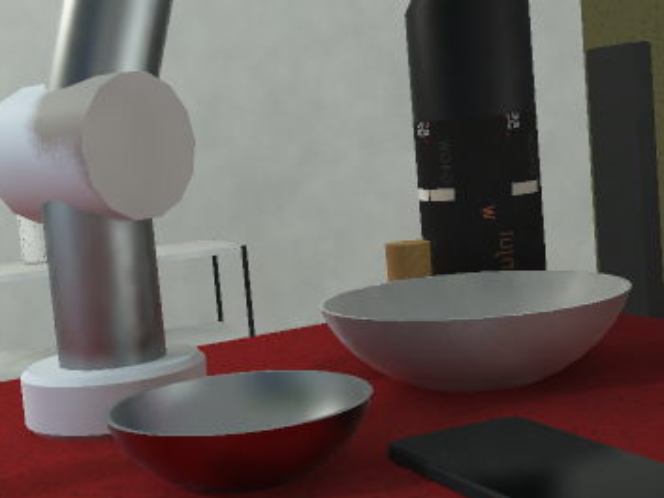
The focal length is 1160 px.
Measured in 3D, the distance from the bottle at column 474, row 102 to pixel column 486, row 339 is 23.7 cm.
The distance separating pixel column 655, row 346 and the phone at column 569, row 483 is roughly 30.9 cm.
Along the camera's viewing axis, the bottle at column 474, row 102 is 80.1 cm out.
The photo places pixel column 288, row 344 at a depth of 86.2 cm.
